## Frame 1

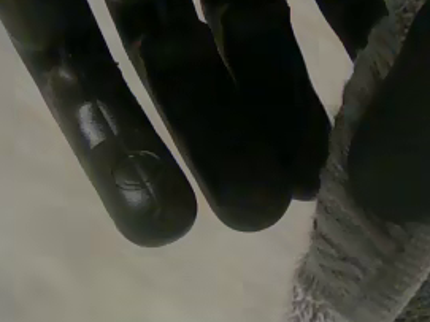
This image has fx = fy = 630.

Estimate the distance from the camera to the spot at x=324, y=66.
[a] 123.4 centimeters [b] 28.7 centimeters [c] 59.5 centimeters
[c]
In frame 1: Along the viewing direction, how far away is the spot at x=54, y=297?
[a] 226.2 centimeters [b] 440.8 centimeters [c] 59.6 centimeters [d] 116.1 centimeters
[c]
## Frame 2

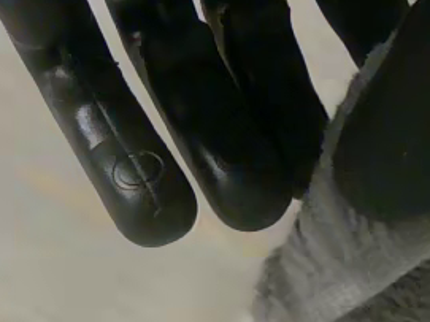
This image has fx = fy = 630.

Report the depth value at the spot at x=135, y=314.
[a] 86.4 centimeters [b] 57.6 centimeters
[b]
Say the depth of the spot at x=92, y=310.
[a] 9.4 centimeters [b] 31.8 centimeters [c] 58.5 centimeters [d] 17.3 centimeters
[c]
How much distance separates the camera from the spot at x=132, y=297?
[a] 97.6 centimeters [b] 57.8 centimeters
[b]
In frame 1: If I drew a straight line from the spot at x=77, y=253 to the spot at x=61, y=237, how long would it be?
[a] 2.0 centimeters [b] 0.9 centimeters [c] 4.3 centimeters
[a]
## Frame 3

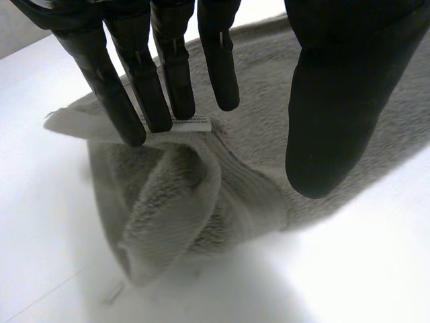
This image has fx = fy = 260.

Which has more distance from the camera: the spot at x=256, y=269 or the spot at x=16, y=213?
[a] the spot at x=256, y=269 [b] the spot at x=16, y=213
[b]
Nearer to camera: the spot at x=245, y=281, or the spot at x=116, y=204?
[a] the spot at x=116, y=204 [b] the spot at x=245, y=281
[b]
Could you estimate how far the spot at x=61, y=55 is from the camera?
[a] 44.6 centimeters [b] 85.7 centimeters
[a]
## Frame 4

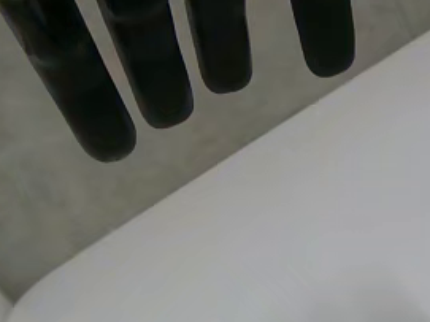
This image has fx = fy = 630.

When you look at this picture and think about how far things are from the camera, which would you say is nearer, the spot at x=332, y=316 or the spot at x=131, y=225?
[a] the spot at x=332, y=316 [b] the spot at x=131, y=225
[a]
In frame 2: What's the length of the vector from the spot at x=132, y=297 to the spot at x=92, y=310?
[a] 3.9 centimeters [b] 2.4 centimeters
[a]
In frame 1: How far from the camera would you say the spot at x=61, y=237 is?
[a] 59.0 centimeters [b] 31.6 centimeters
[a]
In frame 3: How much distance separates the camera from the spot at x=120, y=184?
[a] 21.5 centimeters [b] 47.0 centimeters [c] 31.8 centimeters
[a]
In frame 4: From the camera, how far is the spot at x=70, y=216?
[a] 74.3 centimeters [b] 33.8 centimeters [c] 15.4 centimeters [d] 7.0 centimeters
[a]
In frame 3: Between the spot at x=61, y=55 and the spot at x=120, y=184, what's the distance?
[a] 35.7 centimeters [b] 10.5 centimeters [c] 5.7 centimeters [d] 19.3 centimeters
[a]
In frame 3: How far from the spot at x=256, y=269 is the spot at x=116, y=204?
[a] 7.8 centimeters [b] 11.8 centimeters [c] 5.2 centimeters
[b]
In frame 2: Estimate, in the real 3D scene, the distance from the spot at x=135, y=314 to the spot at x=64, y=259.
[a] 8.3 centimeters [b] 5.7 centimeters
[a]
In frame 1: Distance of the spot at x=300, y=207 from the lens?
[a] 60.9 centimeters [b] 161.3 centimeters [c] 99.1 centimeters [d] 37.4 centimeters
[a]
